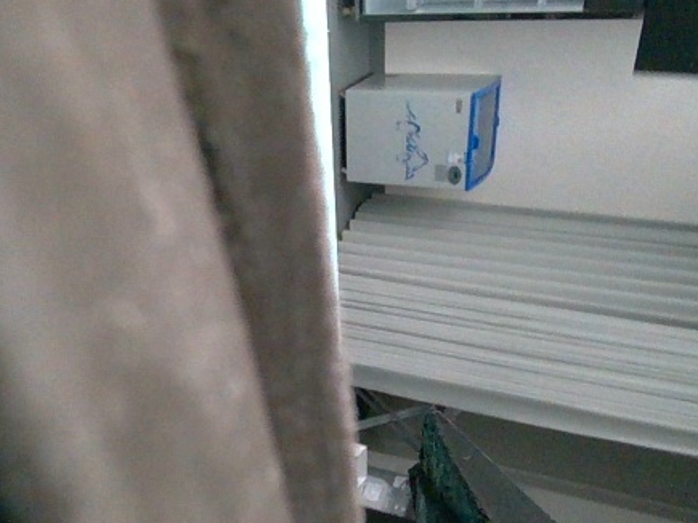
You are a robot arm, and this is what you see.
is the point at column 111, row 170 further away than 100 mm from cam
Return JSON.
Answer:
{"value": false}
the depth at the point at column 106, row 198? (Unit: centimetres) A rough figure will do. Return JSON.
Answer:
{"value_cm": 6}
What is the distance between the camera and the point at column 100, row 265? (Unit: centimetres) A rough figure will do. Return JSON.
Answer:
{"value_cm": 6}
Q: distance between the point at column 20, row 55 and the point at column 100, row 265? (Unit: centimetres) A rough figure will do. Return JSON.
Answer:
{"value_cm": 2}
